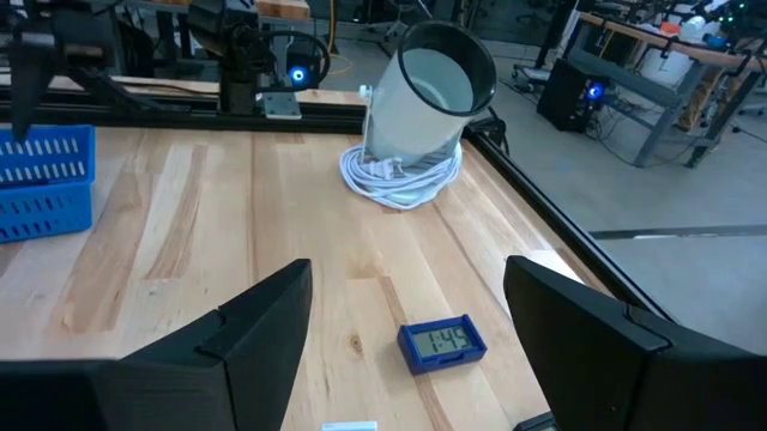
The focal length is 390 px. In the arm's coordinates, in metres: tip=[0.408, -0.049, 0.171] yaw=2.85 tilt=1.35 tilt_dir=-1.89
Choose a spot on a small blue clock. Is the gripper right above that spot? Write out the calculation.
Small blue clock: at (440, 345)
Going straight down, the gripper lands: below the image
Error right in the image ~ 0.056 m
Error up in the image ~ 0.115 m
Image right, in the arm's axes = (cos(yaw), sin(yaw)) = (cos(2.85), sin(2.85)) = (-0.958, 0.287)
Image up, in the arm's axes = (-sin(yaw), cos(yaw)) = (-0.287, -0.958)
Move = error right * image right + error up * image up = 0.056 * (-0.958, 0.287) + 0.115 * (-0.287, -0.958) = (-0.087, -0.094) m
Target = tip + move = (0.408, -0.049) + (-0.087, -0.094) = (0.321, -0.143) m
Distance to move = sqrt((-0.087)**2 + (-0.094)**2) = 0.128 m
Lined up (within 0.02 m)? 0.128 >= 0.02, so no
